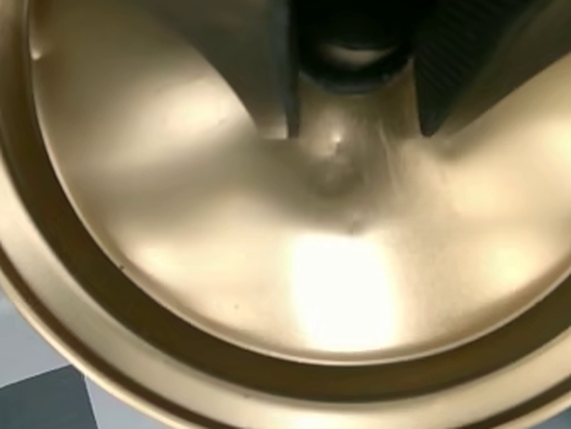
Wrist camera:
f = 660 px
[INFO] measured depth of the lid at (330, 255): 5.9 inches
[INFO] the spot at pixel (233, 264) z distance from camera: 5.9 inches
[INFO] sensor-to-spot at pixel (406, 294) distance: 5.9 inches
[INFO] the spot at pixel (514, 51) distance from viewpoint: 3.5 inches
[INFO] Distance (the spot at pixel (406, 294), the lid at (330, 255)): 0.8 inches
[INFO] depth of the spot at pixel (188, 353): 5.8 inches
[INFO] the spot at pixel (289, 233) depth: 5.9 inches
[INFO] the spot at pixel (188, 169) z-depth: 5.9 inches
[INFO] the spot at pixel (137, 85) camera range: 5.9 inches
